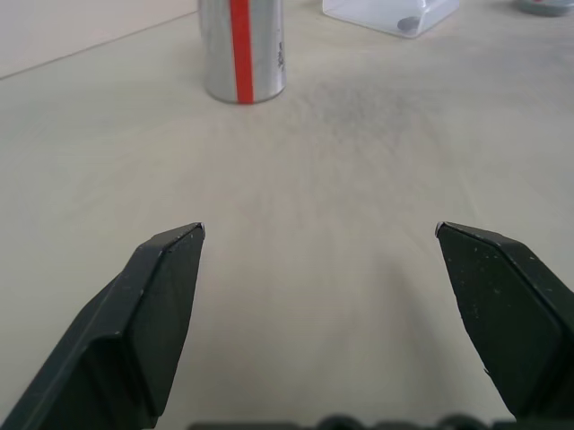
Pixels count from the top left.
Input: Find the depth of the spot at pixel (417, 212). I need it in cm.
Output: Approximately 15.9cm.
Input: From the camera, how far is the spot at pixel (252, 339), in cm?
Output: The camera is 11.3cm from the spot at pixel (252, 339).
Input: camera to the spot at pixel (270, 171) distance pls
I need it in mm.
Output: That's 179mm.
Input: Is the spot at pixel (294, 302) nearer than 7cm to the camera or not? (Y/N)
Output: N
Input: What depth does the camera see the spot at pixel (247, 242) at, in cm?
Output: Its depth is about 14.7cm.
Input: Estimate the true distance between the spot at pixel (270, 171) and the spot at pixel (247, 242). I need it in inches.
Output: Looks like 1.9in.
